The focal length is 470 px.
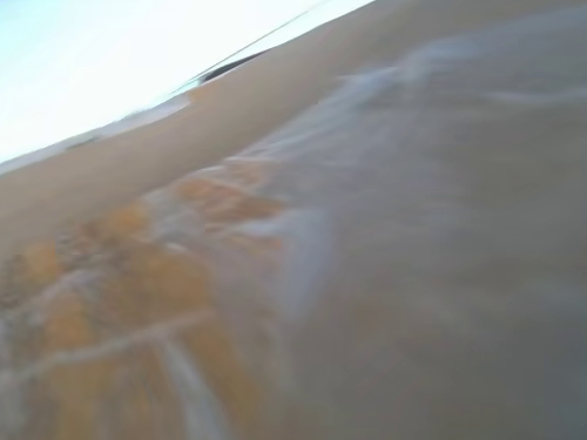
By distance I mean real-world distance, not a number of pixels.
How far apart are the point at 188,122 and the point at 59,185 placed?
0.195 ft

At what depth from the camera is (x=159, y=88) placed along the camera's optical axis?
24.0 cm

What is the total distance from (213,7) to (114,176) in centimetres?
18.3

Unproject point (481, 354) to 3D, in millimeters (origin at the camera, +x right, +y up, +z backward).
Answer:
(57, -41, -138)

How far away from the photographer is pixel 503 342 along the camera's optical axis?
13.8 centimetres

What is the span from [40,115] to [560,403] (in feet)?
0.840

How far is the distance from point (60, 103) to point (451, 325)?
217mm

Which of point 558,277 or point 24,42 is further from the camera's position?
point 24,42

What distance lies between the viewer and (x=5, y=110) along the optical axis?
23.3cm

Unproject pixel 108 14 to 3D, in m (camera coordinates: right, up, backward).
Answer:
(-0.121, 0.135, -0.301)

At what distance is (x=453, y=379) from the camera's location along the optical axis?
5.64 inches

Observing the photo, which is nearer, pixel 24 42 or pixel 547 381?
pixel 547 381

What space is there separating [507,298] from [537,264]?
1.9cm

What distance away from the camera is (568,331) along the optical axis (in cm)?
13.8

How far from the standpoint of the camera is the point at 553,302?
0.469 feet

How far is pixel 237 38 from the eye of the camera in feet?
0.937

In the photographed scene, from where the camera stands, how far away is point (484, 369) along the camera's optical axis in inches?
5.38

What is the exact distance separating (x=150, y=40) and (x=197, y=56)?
0.038 metres

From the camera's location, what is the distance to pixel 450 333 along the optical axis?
144 millimetres

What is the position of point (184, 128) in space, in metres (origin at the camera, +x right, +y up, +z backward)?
(-0.045, 0.037, -0.190)
